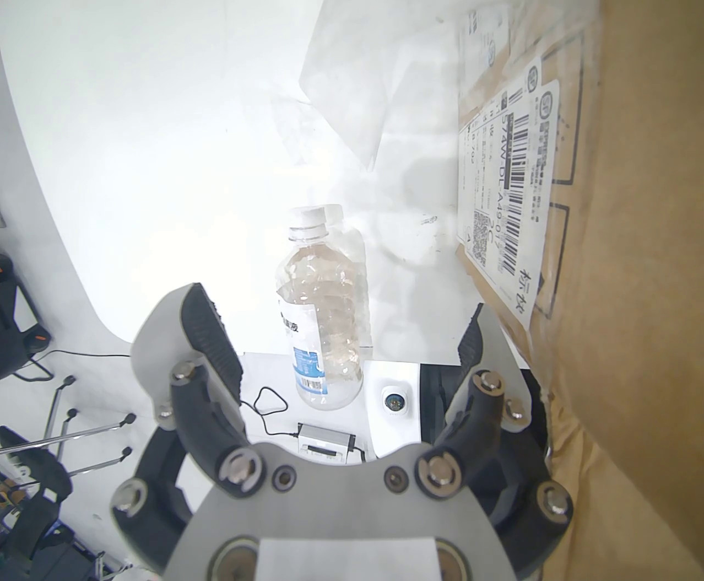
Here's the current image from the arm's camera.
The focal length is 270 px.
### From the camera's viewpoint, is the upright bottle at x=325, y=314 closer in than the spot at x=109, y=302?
yes

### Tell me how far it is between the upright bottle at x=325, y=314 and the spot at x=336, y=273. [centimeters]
4.0 centimeters

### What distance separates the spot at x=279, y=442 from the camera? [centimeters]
129.7 centimeters

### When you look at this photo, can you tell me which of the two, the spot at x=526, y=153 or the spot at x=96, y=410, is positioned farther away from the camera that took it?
the spot at x=96, y=410

